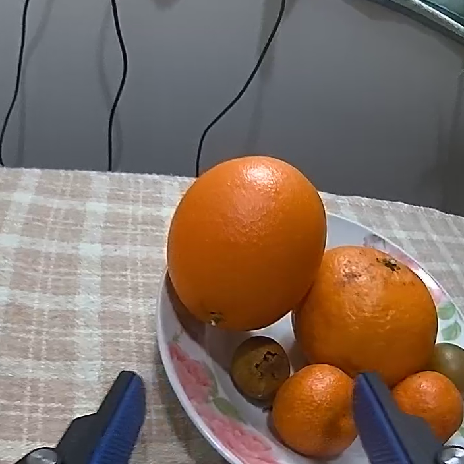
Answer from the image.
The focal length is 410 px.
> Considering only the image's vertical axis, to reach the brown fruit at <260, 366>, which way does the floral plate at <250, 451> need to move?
up
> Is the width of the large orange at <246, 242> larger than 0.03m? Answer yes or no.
yes
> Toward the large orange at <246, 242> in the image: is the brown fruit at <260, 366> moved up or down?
up
